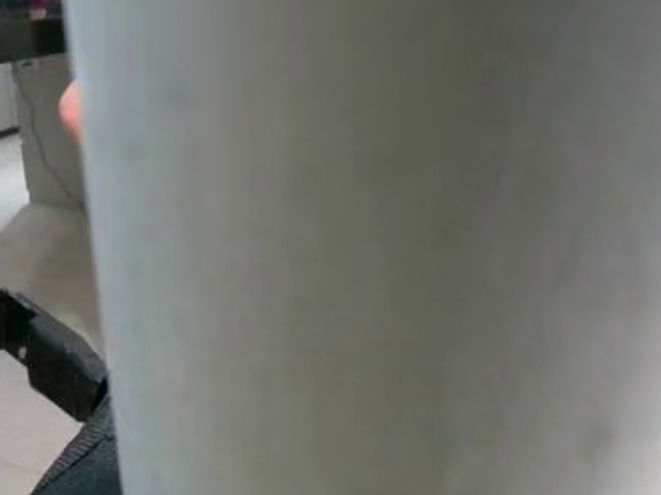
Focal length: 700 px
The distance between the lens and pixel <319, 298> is 2 inches.
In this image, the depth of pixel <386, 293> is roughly 2 inches.
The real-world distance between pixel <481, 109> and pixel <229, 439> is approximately 1 inch.
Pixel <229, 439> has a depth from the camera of 2 inches.
